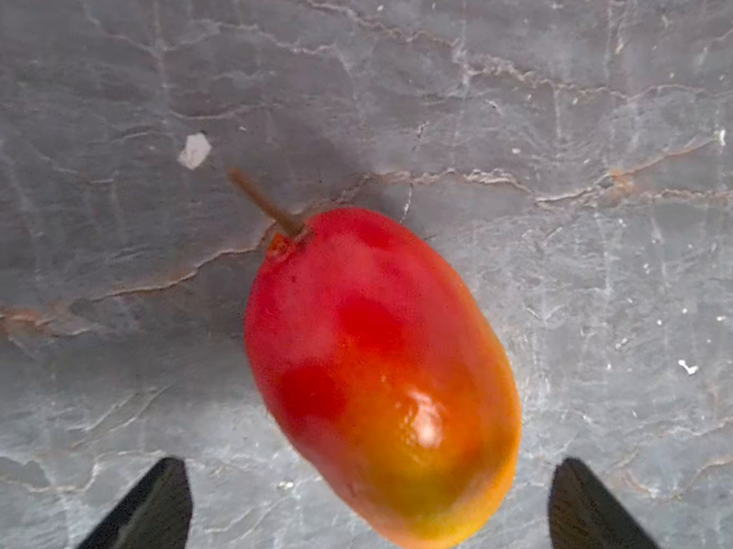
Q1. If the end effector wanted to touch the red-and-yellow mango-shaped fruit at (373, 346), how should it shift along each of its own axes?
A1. Right by 3mm; up by 24mm; forward by 10mm.

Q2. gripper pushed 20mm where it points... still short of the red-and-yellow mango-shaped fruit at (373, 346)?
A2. Nope.

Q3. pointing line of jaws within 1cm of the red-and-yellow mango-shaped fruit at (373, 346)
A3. Nope.

